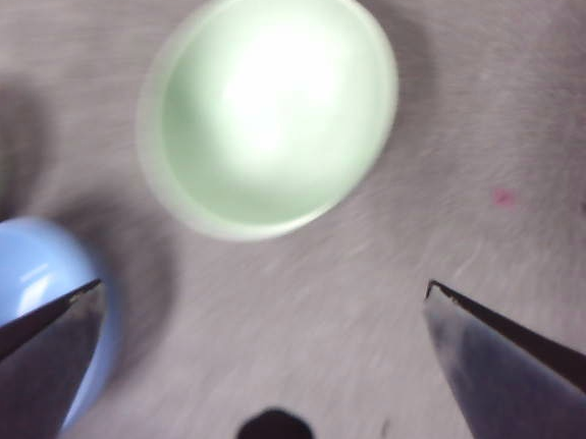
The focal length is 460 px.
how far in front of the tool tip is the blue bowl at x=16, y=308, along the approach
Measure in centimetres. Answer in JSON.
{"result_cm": 16.3}
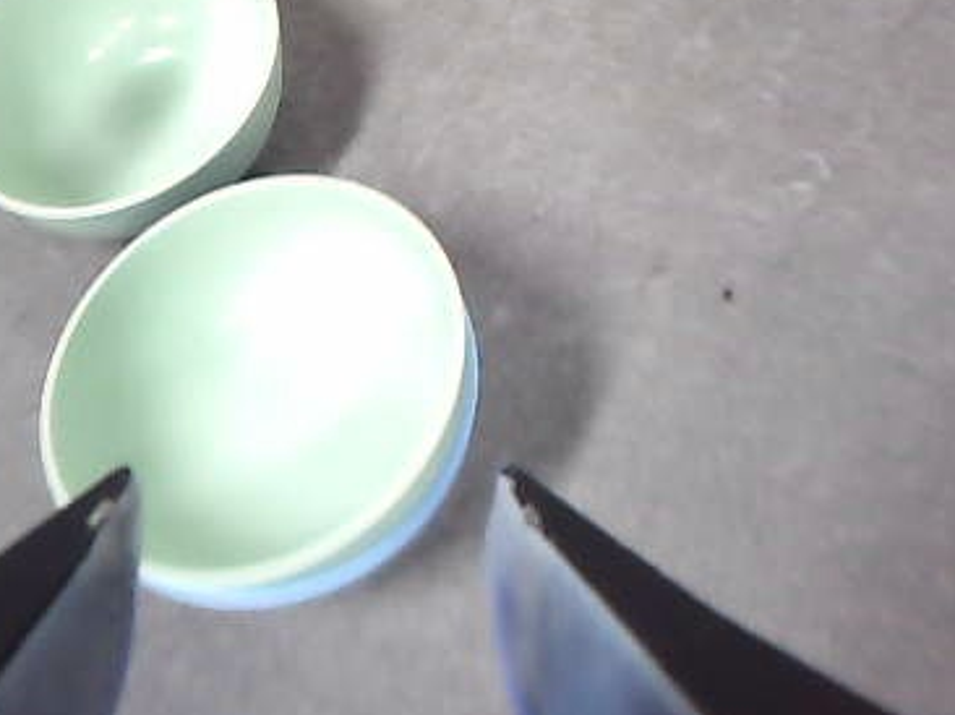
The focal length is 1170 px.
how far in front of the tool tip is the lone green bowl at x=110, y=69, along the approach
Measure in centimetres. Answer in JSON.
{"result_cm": 38.4}
